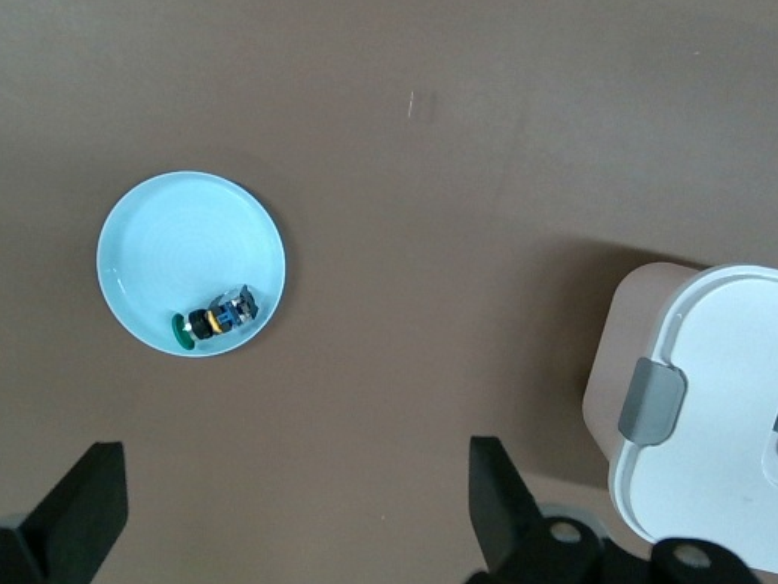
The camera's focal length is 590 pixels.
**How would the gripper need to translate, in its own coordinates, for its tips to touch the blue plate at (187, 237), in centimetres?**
14.1 centimetres left, 1.8 centimetres up and 42.3 centimetres forward to reach the blue plate at (187, 237).

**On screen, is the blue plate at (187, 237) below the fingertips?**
No.

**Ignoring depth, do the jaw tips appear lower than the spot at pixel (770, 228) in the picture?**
Yes.

